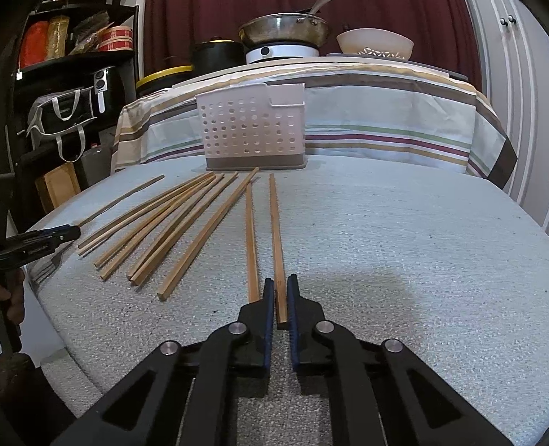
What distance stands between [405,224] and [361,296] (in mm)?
102

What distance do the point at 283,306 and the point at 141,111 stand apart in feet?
2.883

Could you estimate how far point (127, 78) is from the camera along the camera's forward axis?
0.815 m

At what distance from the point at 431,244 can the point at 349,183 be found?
0.480 feet

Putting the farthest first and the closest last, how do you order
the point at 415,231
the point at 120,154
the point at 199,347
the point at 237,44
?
the point at 120,154 > the point at 237,44 > the point at 415,231 > the point at 199,347

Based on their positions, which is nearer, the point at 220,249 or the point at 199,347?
the point at 199,347

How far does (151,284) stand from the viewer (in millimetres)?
140

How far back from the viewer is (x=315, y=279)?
0.442 ft

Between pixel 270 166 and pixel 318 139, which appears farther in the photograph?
pixel 318 139

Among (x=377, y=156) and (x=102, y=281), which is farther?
(x=377, y=156)

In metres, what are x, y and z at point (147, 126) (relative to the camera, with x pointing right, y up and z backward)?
(-0.449, 0.345, -0.633)

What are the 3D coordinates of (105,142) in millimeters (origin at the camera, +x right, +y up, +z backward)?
(-857, 415, -824)

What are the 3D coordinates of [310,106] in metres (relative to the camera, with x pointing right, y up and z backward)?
(0.081, 0.270, -0.455)

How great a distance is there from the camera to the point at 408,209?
202 millimetres

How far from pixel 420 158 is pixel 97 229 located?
618 millimetres

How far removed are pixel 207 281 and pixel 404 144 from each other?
491 mm

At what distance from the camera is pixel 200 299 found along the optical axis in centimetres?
12.8

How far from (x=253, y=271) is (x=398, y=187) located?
0.220 meters

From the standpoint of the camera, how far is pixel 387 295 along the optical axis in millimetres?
115

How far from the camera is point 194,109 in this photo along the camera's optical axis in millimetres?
554

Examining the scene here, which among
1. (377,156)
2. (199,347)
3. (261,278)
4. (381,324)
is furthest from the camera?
(377,156)

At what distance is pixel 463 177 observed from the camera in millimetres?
298

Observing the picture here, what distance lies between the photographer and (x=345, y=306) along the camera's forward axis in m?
0.113
